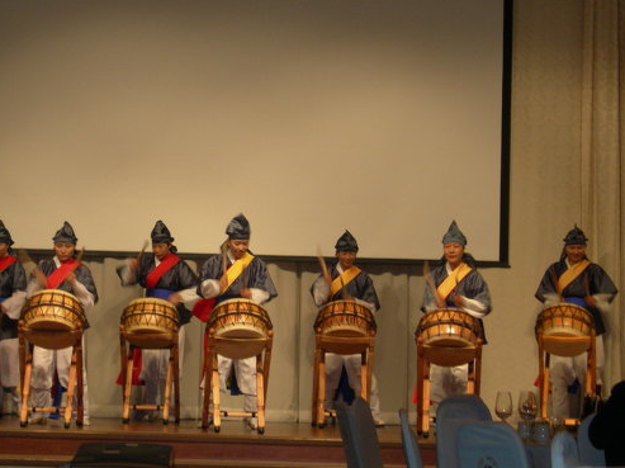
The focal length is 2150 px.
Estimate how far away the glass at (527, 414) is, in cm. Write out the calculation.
Endpoints: (528, 390), (528, 438)
Real size ~ 20.8 cm
Size in pixels = 438 - 390 = 48 px
Distance from the camera = focal length * real size / size in pixels = 2150 * 20.8 / 48 = 931.7 cm
